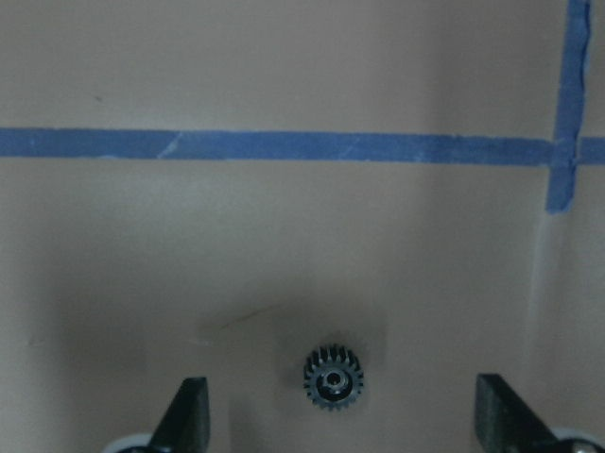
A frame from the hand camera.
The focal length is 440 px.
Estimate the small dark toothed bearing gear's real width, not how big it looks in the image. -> 21 millimetres
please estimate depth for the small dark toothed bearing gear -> 158 millimetres
